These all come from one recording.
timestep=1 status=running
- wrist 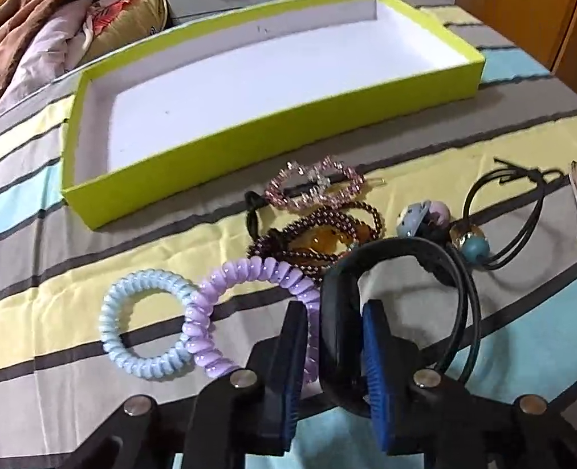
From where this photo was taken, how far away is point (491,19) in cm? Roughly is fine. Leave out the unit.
79
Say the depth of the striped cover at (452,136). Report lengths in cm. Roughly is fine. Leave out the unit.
19
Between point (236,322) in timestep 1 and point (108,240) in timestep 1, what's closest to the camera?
point (236,322) in timestep 1
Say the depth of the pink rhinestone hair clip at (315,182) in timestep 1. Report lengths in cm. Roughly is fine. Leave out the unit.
18
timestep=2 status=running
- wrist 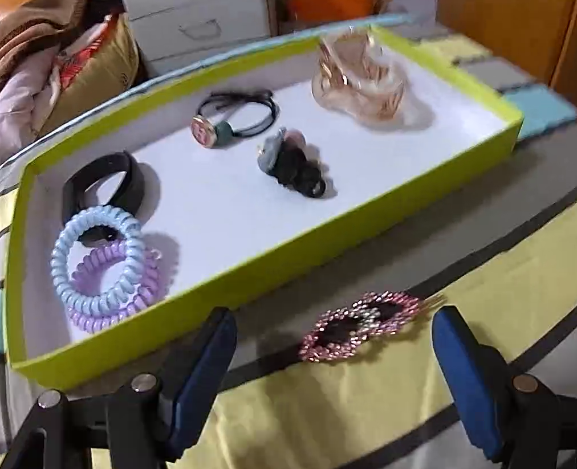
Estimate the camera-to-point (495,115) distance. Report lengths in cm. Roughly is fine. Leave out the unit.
17
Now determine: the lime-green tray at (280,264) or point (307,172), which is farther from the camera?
point (307,172)
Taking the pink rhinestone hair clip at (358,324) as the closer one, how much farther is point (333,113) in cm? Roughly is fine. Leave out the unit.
9
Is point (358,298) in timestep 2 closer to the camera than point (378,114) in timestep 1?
yes
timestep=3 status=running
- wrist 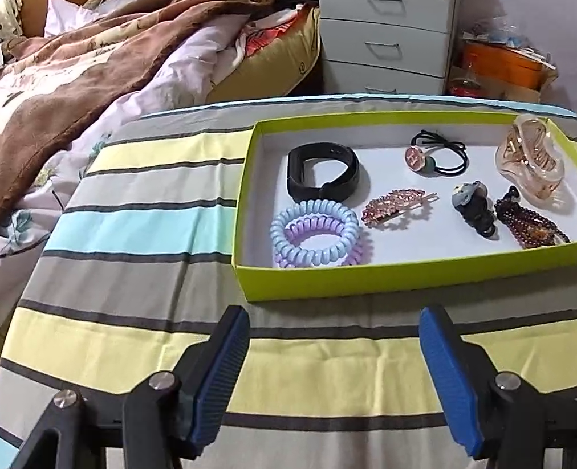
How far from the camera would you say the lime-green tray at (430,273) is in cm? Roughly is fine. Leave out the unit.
18
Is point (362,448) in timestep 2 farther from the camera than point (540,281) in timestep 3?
no
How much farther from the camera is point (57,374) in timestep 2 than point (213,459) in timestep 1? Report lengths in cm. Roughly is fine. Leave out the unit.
6
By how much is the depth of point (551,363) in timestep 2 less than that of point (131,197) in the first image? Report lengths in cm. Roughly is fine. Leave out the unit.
7
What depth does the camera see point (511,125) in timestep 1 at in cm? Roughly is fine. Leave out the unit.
20
